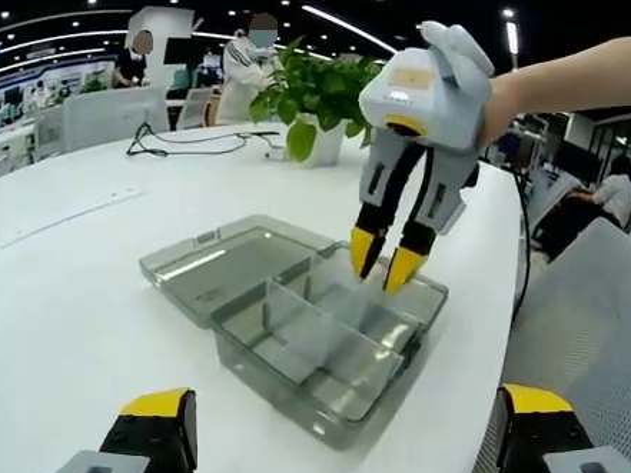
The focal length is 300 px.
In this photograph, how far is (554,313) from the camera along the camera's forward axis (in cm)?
24.3

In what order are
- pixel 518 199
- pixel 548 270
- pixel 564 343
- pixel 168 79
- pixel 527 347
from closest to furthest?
pixel 564 343 < pixel 527 347 < pixel 548 270 < pixel 518 199 < pixel 168 79

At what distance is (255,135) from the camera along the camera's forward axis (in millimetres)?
1030

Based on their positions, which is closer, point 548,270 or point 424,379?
point 424,379

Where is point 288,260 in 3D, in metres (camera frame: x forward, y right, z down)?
(0.288, -0.026, 0.023)

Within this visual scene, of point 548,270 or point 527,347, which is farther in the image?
point 548,270

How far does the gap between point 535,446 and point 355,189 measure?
0.579m

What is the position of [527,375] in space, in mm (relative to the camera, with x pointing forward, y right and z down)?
(220, 207, 135)

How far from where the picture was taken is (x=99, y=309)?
0.724 feet

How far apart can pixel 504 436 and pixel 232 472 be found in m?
0.144

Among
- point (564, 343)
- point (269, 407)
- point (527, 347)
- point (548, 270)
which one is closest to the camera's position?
point (269, 407)

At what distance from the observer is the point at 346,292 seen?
0.296 metres

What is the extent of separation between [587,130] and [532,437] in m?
6.082

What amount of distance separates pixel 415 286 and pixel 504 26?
5021 millimetres

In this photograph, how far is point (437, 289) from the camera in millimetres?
242

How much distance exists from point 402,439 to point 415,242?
142 millimetres

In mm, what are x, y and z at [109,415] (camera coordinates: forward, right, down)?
(139, -142, 113)

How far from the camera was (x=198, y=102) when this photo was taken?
260.5 centimetres

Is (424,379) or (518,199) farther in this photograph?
(518,199)

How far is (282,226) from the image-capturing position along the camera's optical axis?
0.340m

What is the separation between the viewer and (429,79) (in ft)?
0.462

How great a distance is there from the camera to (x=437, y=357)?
229mm

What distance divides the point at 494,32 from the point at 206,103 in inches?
167.01
